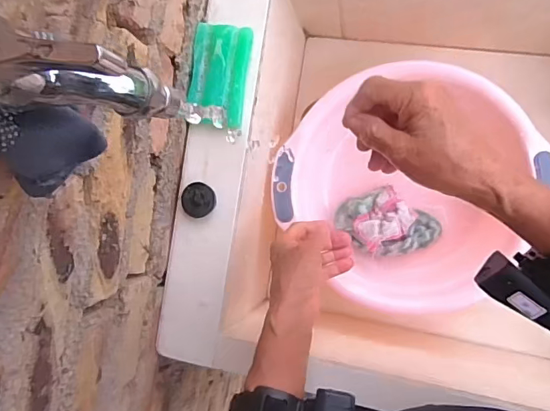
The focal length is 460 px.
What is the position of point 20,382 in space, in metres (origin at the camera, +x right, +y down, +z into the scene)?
(-0.168, 0.117, 0.302)

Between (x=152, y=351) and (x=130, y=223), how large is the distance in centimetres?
17.3

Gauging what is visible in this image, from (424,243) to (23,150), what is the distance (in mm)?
510

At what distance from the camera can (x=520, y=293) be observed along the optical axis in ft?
1.08

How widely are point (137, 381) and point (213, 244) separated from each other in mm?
165

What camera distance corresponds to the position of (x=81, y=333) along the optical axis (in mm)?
361

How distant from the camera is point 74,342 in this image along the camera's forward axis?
353 millimetres

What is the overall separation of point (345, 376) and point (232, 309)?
143 millimetres

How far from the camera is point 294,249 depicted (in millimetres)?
427

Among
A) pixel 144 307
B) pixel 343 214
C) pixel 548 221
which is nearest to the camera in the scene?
pixel 548 221

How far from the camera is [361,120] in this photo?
1.158 ft

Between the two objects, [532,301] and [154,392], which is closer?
[532,301]

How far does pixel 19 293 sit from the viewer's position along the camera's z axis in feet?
0.96

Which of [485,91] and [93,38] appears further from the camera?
[485,91]

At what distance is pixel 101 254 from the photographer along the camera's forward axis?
1.226 feet

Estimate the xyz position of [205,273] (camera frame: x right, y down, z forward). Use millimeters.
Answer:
(-75, 74, 497)

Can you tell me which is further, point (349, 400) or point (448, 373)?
point (448, 373)

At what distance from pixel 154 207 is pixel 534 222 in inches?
13.27

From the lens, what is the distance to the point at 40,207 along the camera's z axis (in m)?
0.29

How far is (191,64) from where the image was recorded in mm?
485

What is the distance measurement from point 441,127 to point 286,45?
31.9 centimetres

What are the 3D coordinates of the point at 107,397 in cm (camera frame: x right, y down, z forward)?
(-15.5, 17.9, 42.5)

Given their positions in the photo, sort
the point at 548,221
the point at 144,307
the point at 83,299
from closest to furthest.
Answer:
the point at 548,221, the point at 83,299, the point at 144,307
